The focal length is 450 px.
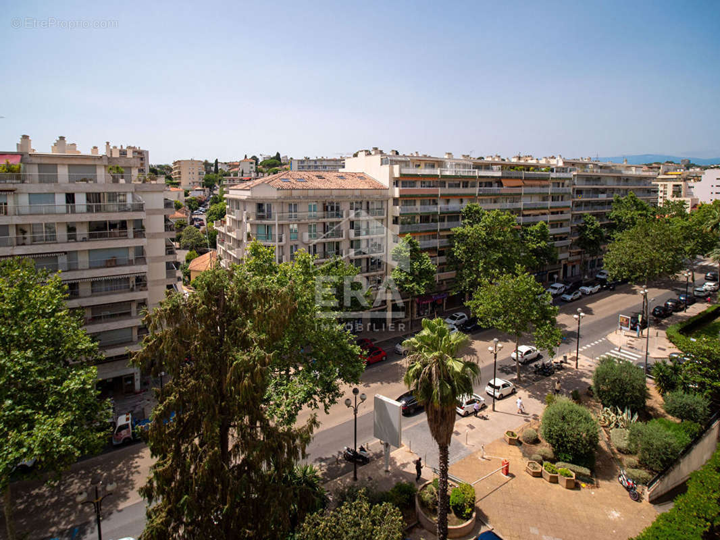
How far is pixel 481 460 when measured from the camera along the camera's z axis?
26.0 meters

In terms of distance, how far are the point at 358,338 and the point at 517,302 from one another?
53.0ft

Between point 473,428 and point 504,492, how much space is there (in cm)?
624

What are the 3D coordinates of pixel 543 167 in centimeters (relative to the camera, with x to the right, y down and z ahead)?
(2637, -1481, 6500)

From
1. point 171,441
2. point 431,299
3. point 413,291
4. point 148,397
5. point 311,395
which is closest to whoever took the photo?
point 171,441

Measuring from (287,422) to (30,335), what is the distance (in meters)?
13.2

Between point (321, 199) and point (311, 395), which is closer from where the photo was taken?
point (311, 395)

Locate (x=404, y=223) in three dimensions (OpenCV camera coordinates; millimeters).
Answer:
(4866, -5013, 48969)

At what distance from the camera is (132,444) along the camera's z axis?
2836 centimetres

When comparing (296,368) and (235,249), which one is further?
(235,249)

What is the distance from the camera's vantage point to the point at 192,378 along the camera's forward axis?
50.4ft

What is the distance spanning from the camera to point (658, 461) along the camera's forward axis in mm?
24359

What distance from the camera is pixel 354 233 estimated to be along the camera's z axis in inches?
1822

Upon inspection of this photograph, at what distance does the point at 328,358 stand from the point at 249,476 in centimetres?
1054

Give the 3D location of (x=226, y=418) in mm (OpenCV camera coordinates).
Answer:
(-4674, 5194, 15836)

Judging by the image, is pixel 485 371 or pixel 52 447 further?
pixel 485 371

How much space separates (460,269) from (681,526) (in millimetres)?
34963

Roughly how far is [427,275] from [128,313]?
26.4 m

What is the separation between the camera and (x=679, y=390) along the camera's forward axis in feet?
99.3

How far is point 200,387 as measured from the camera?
15.0 metres

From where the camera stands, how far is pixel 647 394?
1255 inches

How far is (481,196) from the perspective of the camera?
55.9 meters

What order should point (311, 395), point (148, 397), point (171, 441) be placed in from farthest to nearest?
1. point (148, 397)
2. point (311, 395)
3. point (171, 441)
